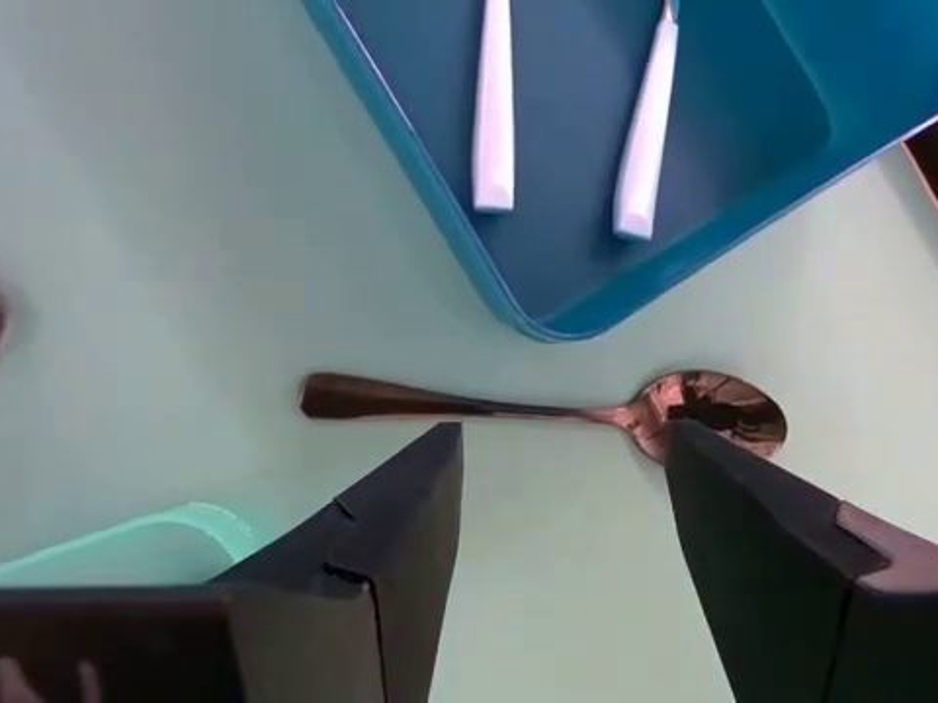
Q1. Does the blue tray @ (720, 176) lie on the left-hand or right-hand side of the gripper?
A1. Right

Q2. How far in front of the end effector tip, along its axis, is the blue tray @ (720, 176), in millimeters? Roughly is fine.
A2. Around 166 mm

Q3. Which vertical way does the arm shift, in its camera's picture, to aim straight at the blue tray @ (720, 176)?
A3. Up

